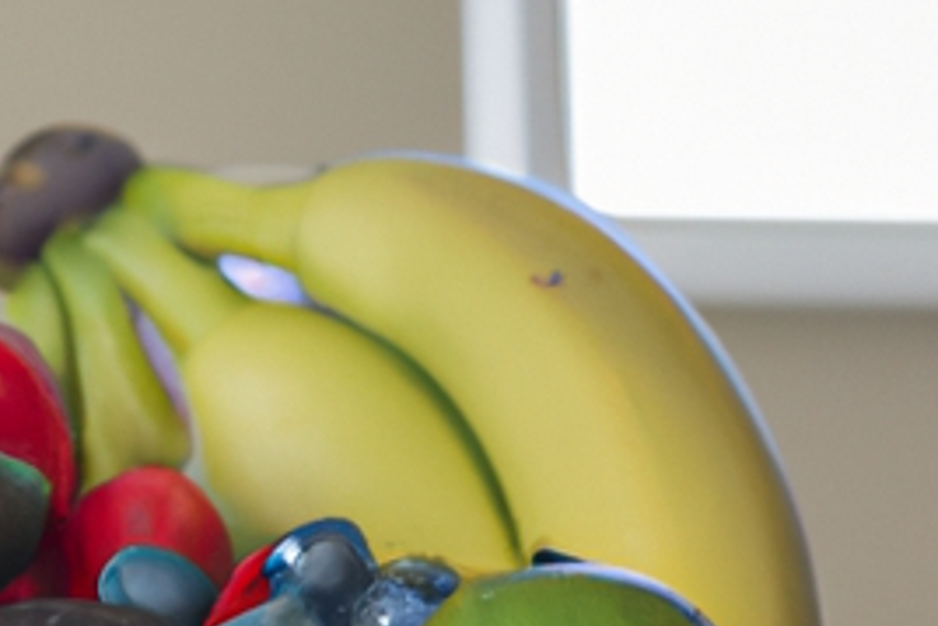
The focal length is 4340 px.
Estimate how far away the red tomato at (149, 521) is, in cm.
89.0
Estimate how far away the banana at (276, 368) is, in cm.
132.2
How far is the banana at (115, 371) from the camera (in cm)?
151.3
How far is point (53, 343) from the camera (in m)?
1.594
